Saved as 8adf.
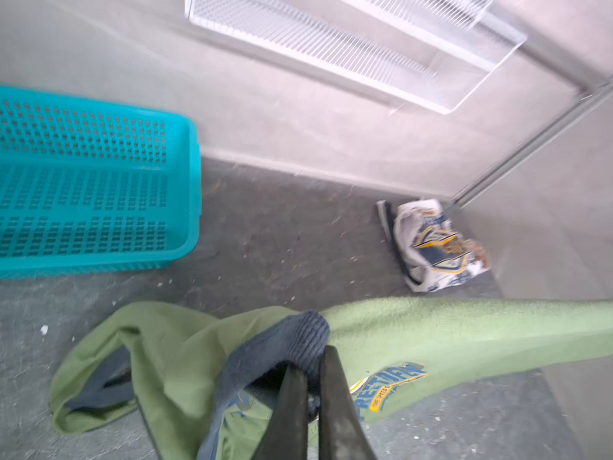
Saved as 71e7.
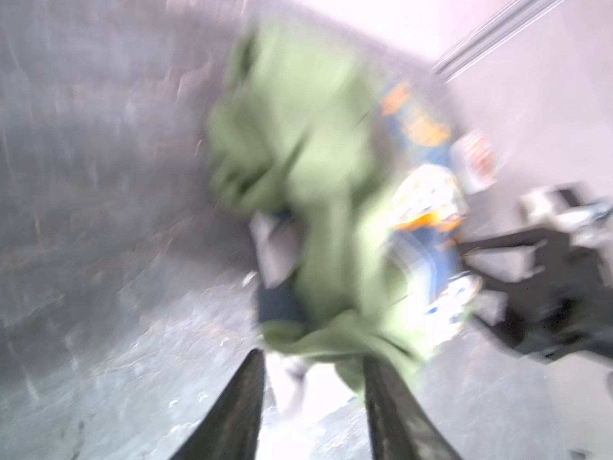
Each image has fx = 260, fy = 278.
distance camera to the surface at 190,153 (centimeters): 18.3
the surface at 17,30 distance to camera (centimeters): 14.5
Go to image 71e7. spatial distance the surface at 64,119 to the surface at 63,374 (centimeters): 12.5
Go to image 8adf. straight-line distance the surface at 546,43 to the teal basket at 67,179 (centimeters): 90.2
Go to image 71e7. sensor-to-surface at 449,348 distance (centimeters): 30.3
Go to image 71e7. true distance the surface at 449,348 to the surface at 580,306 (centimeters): 15.5
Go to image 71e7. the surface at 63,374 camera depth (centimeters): 12.6
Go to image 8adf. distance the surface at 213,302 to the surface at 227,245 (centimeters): 10.2
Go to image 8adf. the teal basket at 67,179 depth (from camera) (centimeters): 44.3
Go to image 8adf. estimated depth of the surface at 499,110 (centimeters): 60.2
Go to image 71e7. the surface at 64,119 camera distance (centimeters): 14.8
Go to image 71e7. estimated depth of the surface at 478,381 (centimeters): 32.0
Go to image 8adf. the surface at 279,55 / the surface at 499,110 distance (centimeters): 53.9
